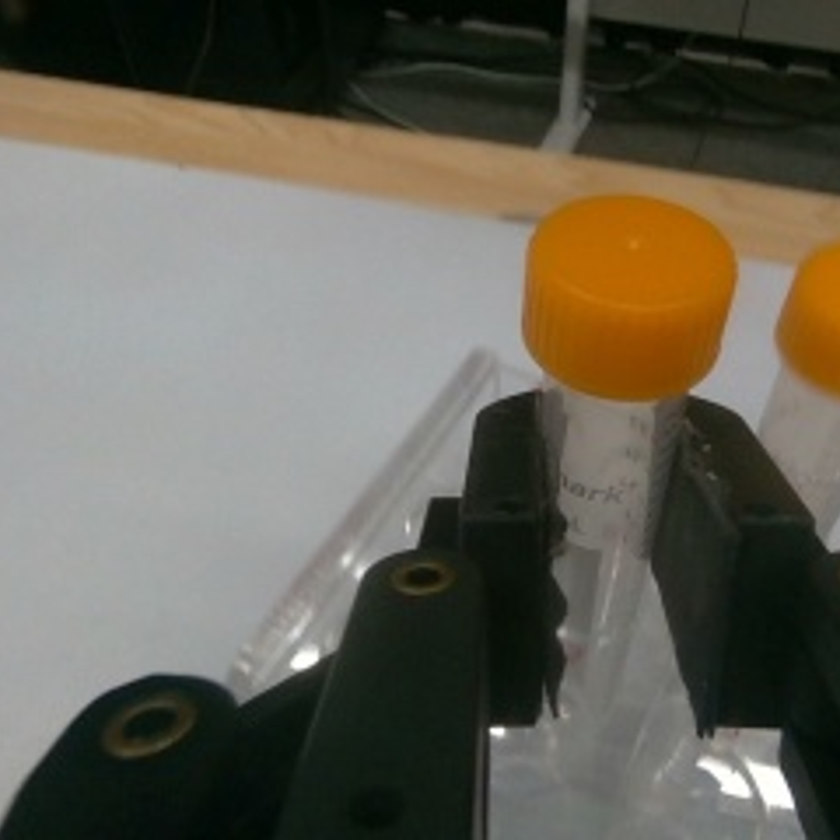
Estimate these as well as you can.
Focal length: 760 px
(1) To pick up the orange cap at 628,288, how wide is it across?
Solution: 1.6 cm
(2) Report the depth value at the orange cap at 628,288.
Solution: 6.0 cm
